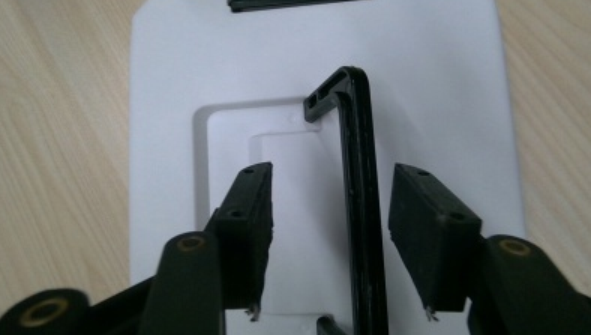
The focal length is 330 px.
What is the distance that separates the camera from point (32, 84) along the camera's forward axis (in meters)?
0.191

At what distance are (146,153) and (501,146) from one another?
0.542 ft

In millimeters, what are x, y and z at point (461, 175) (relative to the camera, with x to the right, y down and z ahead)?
(75, 3, 145)

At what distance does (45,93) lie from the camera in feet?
0.622

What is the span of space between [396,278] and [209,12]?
0.482ft

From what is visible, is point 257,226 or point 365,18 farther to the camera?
point 365,18

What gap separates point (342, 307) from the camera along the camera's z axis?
0.142m

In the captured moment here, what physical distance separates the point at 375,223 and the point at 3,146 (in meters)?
0.219

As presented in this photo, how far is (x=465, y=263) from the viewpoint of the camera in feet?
0.232

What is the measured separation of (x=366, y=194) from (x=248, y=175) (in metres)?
0.034

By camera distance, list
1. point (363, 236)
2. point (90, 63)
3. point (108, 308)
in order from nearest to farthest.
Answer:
point (108, 308), point (363, 236), point (90, 63)

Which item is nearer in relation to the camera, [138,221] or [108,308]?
[108,308]

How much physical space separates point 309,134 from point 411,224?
0.075 meters

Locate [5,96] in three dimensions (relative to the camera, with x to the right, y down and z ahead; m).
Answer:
(-0.170, -0.041, 0.192)

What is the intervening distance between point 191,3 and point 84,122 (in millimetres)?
93

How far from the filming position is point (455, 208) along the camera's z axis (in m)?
0.072

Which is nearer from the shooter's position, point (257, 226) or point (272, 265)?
point (257, 226)

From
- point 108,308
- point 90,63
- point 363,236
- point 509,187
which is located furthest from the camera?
point 90,63

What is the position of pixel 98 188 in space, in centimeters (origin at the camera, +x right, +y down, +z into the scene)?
(-11.0, 1.2, 18.3)

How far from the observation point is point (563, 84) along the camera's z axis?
0.163 meters

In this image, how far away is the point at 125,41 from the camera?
18.7 centimetres

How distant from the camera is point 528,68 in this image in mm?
165

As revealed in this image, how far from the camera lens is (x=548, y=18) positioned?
0.166 meters
